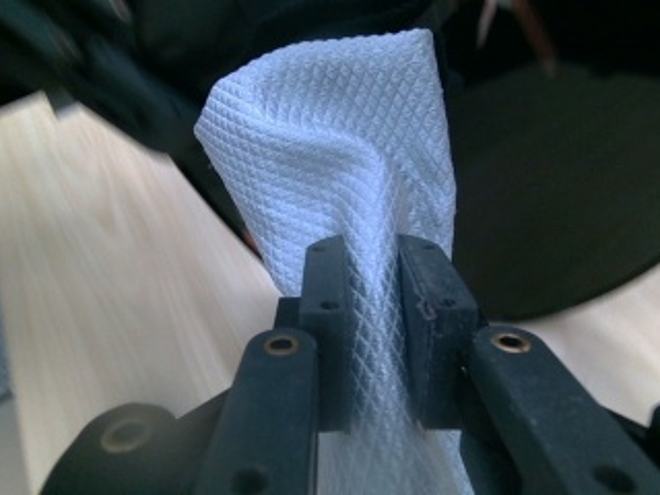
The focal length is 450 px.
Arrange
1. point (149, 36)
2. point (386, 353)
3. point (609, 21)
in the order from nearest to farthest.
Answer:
point (386, 353)
point (609, 21)
point (149, 36)

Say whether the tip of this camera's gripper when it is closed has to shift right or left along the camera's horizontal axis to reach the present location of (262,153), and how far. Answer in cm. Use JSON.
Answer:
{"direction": "left", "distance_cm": 2.4}

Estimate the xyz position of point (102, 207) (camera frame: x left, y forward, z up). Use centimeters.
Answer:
(14.5, 28.4, 2.6)

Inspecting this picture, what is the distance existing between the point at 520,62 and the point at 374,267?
7.7 centimetres

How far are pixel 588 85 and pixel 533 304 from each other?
0.335 feet

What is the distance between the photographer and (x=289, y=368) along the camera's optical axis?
64 mm

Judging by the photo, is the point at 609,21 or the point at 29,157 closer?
the point at 609,21

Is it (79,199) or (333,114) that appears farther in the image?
(79,199)

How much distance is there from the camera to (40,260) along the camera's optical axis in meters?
0.266

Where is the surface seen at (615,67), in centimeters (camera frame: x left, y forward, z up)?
(-7.7, 12.0, 4.9)

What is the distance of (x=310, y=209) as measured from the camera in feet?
0.337

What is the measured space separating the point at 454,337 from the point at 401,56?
0.190 feet

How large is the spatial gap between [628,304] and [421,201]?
164mm

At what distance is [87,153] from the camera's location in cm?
31.4

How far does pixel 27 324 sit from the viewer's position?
242 millimetres

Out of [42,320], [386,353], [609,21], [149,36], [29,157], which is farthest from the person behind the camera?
[29,157]

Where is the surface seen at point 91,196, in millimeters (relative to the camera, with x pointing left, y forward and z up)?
(155, 290, 33)

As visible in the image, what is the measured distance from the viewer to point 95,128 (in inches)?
12.90

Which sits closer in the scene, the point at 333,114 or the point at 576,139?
the point at 333,114

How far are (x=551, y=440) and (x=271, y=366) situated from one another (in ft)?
0.121

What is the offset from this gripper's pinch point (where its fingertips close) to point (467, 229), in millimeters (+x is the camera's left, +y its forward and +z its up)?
(-43, 58, 15)

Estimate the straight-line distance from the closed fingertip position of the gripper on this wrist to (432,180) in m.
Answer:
0.029

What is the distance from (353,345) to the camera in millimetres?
88

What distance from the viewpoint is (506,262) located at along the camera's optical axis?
18.0 centimetres

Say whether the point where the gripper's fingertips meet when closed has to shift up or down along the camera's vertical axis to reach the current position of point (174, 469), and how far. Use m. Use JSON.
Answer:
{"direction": "down", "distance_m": 0.018}

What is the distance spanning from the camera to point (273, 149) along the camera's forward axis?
3.89 inches

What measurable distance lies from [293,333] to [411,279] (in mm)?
26
